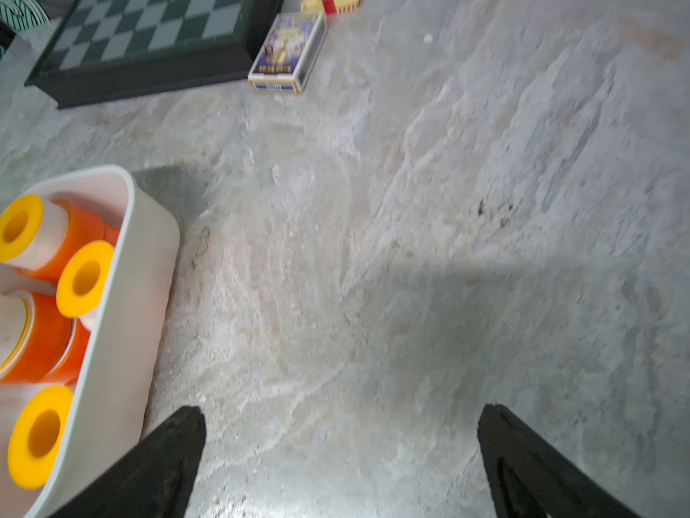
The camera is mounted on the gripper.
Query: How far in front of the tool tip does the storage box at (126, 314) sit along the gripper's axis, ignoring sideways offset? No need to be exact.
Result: Roughly 11 cm
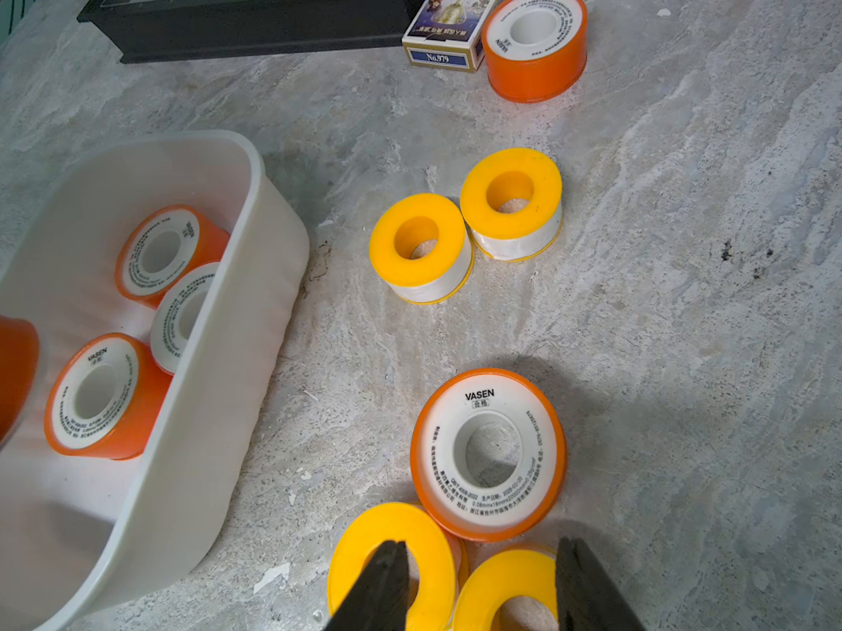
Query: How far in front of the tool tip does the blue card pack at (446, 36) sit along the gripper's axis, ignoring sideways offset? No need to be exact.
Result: Roughly 28 cm
